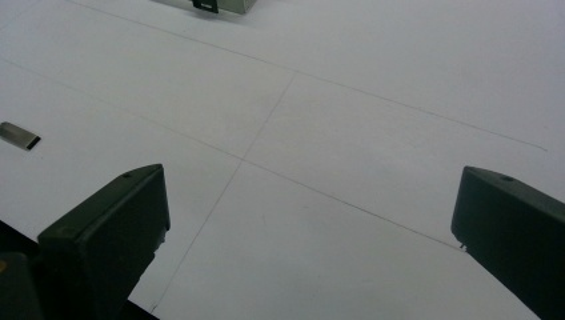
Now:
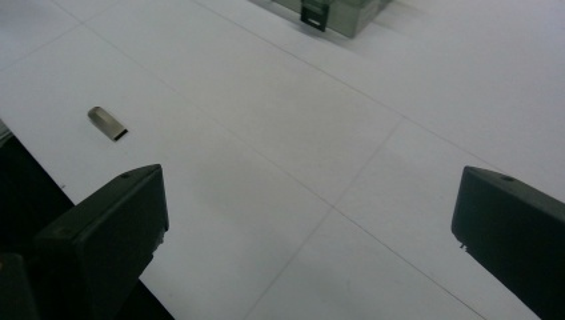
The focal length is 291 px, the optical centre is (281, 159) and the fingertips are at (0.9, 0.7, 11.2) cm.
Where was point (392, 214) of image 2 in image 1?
[295, 153]
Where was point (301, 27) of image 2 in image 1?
[197, 13]
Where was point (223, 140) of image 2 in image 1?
[136, 126]
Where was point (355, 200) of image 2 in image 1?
[261, 150]
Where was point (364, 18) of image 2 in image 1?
out of view
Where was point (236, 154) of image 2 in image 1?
[150, 135]
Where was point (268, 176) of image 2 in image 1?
[182, 147]
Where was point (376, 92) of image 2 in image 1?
[271, 56]
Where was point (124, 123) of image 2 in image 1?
[35, 132]
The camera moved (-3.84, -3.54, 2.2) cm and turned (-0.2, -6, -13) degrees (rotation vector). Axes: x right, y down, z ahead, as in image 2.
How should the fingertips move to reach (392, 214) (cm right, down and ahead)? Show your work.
Match in image 1: (295, 153)
Lens distortion: small
Corrected for the turn = (295, 153) rotated by (0.2, 6, 13) degrees = (327, 159)
Shift in x = 327 - 392 = -65 px
Pixels from centre = 327 - 281 = 46 px
Depth = (focal length * move right - pixels from centre * move ahead) / shift = (291 * (-3.84) - 46 * 2.2) / (-65) = (-1117.44 - 101.2) / (-65) = -1218.64 / (-65) = 18.7 cm
Right of the camera = (x - centre x) * depth / focal length = (392 - 281) * 18.7 / 291 = 7.1 cm
Down from the camera = (y - centre y) * depth / focal length = (214 - 159) * 18.7 / 291 = 3.5 cm
From the fingertips = (right, down, depth) - fingertips = (7.1, 3.5, 18.7) - (0.9, 0.7, 11.2) = (6.2, 2.8, 7.5) cm
Would closing now pinch that exact spot? no
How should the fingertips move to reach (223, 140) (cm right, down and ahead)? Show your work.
Match in image 1: (136, 126)
Lens distortion: small
Corrected for the turn = (136, 126) rotated by (0.2, 6, 13) degrees = (183, 99)
Shift in y = 99 - 140 = -41 px
Pixels from centre = 99 - 159 = -60 px
Depth = (focal length * move down - pixels from centre * move ahead) / shift = (291 * (-3.54) - (-60) * 2.2) / (-41) = (-1030.14 - (-132)) / (-41) = -898.14 / (-41) = 21.9 cm
Right of the camera = (x - centre x) * depth / focal length = (223 - 281) * 21.9 / 291 = -4.4 cm
Down from the camera = (y - centre y) * depth / focal length = (140 - 159) * 21.9 / 291 = -1.4 cm
From the fingertips = (right, down, depth) - fingertips = (-4.4, -1.4, 21.9) - (0.9, 0.7, 11.2) = (-5.3, -2.1, 10.7) cm
Would closing now pinch that exact spot? no
